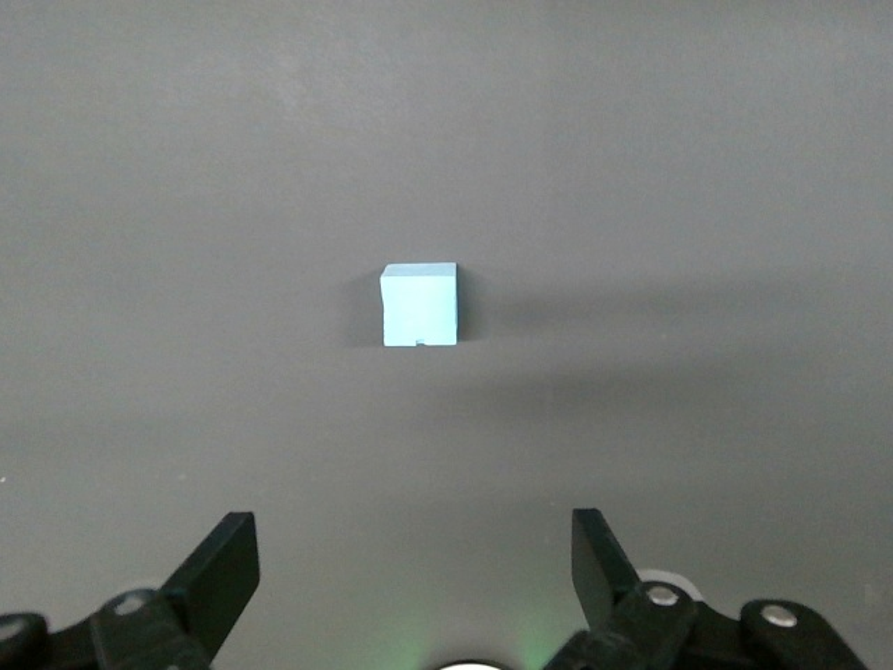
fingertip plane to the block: 28.0cm
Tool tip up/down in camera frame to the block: Up
